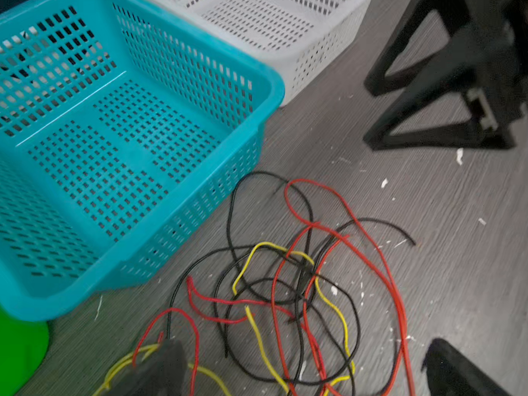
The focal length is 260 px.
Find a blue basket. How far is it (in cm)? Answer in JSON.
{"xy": [96, 115], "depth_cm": 36.6}
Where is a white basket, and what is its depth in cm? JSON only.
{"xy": [293, 27], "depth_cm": 45.7}
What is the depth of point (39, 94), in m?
0.343
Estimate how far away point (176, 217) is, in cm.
23.2
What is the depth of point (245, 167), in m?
0.297
